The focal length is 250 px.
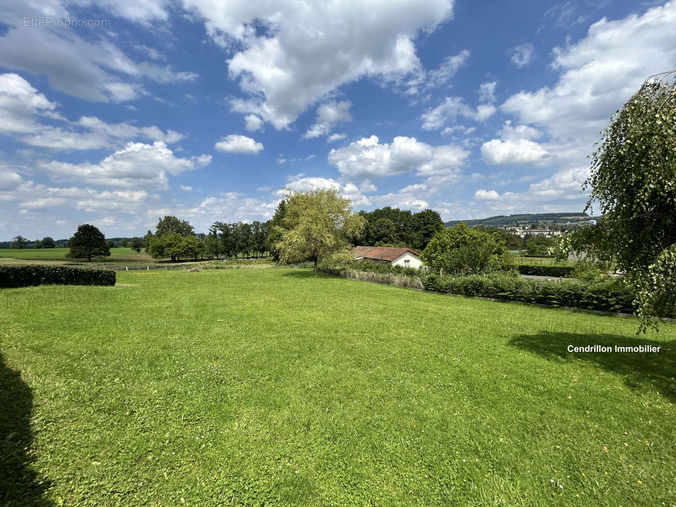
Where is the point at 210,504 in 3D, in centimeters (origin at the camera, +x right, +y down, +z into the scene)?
(-172, 338, 343)

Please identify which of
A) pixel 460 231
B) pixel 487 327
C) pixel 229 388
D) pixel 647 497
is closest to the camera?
pixel 647 497

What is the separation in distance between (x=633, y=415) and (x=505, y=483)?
12.2ft

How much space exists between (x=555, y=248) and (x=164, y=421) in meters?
10.4

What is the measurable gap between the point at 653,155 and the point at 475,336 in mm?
7128

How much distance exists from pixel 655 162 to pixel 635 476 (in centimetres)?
594

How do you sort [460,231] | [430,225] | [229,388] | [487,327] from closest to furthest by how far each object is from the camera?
[229,388] < [487,327] < [460,231] < [430,225]

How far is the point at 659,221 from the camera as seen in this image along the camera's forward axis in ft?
20.4

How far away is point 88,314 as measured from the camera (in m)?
10.7

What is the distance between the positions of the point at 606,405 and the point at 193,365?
993 centimetres

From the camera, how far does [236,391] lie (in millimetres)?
5918

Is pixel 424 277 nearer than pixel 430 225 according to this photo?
Yes

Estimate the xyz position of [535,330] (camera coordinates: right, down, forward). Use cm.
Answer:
(841, 328, 1082)

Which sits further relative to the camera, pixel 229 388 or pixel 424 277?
pixel 424 277

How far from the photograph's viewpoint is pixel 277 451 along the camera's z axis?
4.29m

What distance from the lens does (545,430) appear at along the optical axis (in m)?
4.79

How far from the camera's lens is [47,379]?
5.70m

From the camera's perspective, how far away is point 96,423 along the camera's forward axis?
4621 mm

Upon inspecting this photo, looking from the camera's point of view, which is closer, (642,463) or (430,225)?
(642,463)

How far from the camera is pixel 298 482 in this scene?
3785mm

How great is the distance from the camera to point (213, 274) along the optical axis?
32.3 meters

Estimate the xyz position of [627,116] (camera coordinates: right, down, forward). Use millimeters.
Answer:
(7084, -3344, 6223)

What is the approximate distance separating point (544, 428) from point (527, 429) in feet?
1.11
